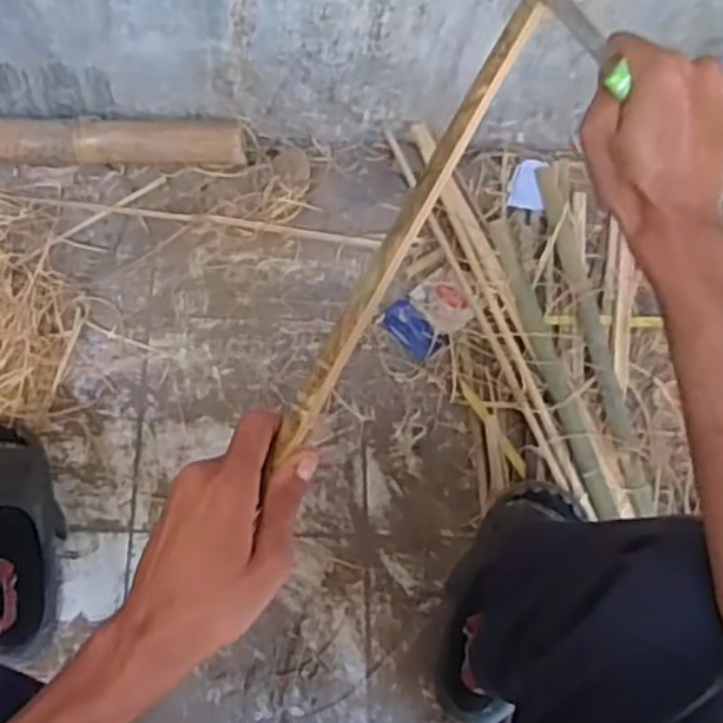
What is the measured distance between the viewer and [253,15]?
1.005 metres

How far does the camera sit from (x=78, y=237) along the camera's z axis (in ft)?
3.707

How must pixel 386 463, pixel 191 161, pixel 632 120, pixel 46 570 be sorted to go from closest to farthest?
pixel 632 120 < pixel 46 570 < pixel 386 463 < pixel 191 161

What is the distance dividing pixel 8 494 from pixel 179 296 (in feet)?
1.210

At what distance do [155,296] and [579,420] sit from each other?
612 mm

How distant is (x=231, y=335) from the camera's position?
3.656ft

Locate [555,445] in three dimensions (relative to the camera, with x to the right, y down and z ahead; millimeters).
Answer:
(252, 112, 1069)

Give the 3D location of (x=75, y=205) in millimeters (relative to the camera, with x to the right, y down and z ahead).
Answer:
(-429, -233, 1147)

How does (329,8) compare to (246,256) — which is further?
(246,256)

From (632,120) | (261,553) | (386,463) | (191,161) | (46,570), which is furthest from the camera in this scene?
(191,161)

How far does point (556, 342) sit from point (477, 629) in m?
0.457

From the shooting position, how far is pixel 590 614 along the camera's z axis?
1.732 ft

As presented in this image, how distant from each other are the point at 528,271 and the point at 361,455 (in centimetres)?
35.8

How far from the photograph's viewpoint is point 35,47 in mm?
1041

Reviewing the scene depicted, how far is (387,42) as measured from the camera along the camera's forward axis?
1.055m

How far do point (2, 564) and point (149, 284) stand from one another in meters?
0.461

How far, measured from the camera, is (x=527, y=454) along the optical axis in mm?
1063

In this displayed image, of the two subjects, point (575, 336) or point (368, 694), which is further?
point (575, 336)

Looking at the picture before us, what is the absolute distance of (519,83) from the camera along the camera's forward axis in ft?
3.812

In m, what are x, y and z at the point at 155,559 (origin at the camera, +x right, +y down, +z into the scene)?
(-0.112, 0.107, 0.416)

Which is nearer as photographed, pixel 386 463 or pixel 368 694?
pixel 368 694

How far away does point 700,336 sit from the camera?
0.459 m

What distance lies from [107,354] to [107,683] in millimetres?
724
